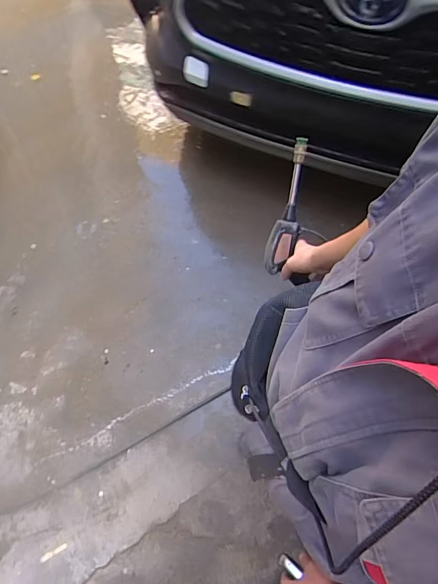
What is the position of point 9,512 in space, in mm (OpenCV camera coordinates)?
(-751, 792, 1451)

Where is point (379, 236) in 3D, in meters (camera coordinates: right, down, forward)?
(0.131, -0.045, 0.329)

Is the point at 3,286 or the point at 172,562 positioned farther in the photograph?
the point at 3,286

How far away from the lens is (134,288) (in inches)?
69.39

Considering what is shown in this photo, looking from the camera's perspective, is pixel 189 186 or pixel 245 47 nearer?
pixel 245 47

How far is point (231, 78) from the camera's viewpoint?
4.433ft

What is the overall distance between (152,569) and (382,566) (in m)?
1.328

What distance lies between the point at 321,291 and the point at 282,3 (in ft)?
3.435

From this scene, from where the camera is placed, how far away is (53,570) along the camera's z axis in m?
1.364

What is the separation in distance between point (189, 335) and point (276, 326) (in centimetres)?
110.2

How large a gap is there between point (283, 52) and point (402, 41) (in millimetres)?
342

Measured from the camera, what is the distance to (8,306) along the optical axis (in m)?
1.812

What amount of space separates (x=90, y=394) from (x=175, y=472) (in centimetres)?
45.7

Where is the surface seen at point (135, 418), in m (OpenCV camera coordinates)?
(-0.315, 0.479, 1.523)

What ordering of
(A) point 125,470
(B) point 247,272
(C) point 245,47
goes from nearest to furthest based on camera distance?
(C) point 245,47, (A) point 125,470, (B) point 247,272

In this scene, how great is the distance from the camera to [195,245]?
71.28 inches

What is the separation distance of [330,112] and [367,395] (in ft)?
4.042

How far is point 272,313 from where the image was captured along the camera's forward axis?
57.9 cm

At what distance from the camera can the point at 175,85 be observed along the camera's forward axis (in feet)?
5.019

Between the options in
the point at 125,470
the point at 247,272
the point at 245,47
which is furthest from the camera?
the point at 247,272

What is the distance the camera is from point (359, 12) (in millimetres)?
998

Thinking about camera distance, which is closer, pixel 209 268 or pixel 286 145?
pixel 286 145

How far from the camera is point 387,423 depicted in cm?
30.4
